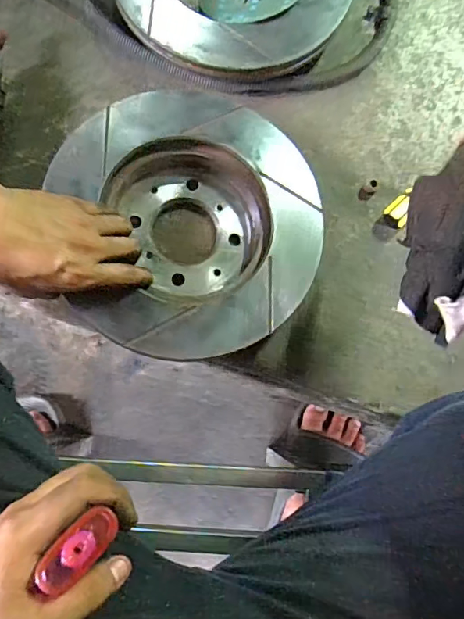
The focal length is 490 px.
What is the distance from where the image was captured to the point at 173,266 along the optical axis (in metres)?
0.481

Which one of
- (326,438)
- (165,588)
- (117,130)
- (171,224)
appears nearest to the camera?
(165,588)

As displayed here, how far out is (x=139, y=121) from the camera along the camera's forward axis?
456 millimetres

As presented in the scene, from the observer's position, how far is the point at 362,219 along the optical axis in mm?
517

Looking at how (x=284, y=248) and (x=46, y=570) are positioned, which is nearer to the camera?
(x=46, y=570)

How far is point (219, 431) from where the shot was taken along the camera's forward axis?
27.94 inches

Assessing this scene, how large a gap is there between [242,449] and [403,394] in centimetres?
28.6

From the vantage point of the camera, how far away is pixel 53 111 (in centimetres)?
50.2

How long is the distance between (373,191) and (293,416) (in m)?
0.330

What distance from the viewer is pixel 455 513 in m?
0.315

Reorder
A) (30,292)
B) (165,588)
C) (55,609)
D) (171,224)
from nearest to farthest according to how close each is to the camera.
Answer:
(55,609), (165,588), (30,292), (171,224)

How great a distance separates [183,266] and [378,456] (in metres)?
0.247

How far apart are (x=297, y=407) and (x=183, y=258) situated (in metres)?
0.309

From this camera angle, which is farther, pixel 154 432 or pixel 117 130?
pixel 154 432

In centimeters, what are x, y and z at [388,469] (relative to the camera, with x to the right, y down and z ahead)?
(12.0, 12.2, 37.6)

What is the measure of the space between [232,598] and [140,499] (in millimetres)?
403

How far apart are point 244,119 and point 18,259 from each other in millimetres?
249

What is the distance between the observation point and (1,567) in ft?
0.825

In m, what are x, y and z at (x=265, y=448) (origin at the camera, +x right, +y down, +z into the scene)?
(0.048, 0.195, 0.693)

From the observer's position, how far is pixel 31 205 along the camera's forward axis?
371mm

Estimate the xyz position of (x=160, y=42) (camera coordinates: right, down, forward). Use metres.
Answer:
(-0.070, -0.262, 0.484)

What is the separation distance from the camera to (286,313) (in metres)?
0.449

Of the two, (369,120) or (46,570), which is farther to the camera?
(369,120)
